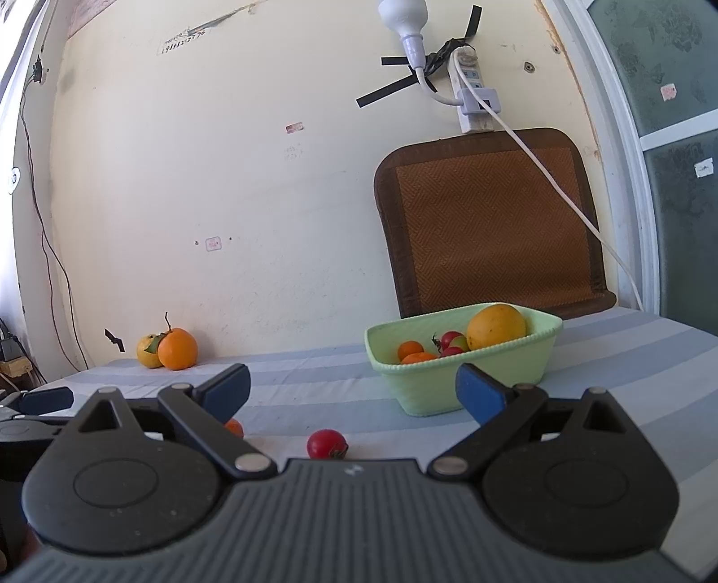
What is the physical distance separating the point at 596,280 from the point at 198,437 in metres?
0.640

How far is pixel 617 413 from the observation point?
0.207 feet

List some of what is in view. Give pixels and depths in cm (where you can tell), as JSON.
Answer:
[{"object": "leaf", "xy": [154, 344], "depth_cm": 55.1}, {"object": "pale green basket", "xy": [422, 395], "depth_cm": 24.7}, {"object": "red tomato", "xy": [326, 444], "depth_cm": 20.9}, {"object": "white cable", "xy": [572, 204]}, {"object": "large yellow-orange fruit", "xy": [496, 325], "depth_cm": 29.5}, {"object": "brown mat", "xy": [489, 220], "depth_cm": 49.9}]

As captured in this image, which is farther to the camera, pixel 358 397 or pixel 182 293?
pixel 182 293

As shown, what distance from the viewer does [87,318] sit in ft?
2.267

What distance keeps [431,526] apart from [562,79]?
0.718 metres

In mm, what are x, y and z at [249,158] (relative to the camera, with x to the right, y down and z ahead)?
(-187, -239, 564)

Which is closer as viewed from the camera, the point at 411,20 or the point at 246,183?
the point at 411,20

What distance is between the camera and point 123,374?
542mm

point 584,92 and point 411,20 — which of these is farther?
point 584,92

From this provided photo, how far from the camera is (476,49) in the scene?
0.471m

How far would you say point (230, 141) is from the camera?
1.850 feet

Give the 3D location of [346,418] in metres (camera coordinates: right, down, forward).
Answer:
(-0.004, 0.116, 0.284)

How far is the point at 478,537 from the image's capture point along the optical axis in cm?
3.7

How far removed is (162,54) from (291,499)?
2.928ft

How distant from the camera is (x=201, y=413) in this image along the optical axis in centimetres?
7.3

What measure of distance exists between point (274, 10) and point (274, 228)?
0.480m

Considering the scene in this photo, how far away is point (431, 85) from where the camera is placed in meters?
0.495
